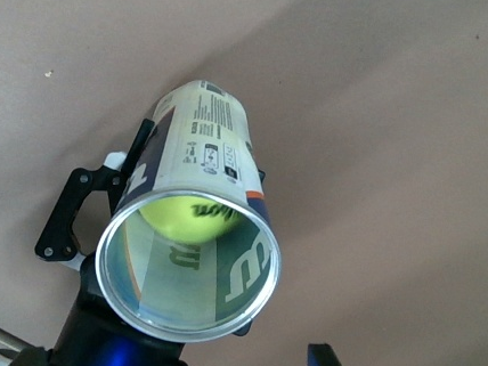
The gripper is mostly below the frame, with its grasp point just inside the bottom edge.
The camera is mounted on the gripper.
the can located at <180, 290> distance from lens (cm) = 23
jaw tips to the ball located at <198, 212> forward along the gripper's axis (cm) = 8
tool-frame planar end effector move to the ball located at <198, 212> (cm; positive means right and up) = [1, 4]
